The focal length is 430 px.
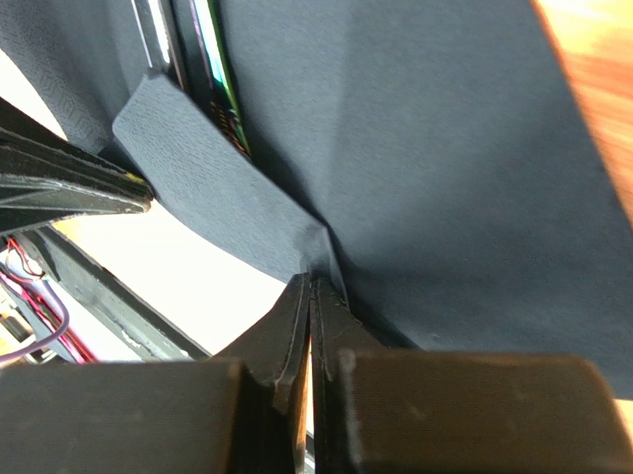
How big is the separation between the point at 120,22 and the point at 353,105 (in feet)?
0.283

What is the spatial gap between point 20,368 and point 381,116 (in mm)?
80

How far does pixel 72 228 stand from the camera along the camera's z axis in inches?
12.98

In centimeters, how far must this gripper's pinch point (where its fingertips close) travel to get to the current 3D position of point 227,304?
8.8

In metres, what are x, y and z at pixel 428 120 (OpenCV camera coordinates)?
(0.023, -0.024, 0.088)

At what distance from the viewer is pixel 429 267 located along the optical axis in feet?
0.370

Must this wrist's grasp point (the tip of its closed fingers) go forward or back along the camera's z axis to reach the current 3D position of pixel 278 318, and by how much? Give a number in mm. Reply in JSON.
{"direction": "back", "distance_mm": 46}

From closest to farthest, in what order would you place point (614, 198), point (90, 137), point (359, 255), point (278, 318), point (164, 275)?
point (614, 198) < point (278, 318) < point (359, 255) < point (90, 137) < point (164, 275)

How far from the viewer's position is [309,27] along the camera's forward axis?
0.092 metres

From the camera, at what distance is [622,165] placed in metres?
0.072

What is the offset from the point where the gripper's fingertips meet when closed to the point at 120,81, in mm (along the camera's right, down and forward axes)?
(-70, -74, 5)

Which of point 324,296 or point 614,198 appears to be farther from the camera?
point 324,296

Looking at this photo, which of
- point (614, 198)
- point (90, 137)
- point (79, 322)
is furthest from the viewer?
point (79, 322)

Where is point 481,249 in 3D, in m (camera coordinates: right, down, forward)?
(0.038, 0.003, 0.098)

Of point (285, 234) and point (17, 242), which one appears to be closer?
point (285, 234)

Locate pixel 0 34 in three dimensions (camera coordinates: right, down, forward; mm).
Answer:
(-143, -92, 188)

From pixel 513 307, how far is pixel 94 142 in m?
0.190

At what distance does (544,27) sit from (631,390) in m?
0.083

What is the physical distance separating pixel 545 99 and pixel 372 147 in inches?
1.50

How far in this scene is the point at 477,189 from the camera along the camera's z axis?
90mm

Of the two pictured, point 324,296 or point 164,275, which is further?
point 164,275

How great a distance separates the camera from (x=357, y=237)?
123 millimetres

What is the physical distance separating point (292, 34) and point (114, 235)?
0.220 meters

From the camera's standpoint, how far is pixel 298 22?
9.3cm

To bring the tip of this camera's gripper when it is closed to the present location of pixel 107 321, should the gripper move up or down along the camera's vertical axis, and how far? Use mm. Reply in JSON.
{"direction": "down", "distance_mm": 73}

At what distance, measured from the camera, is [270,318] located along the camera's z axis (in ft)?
0.340

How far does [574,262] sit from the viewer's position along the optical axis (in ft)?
0.284
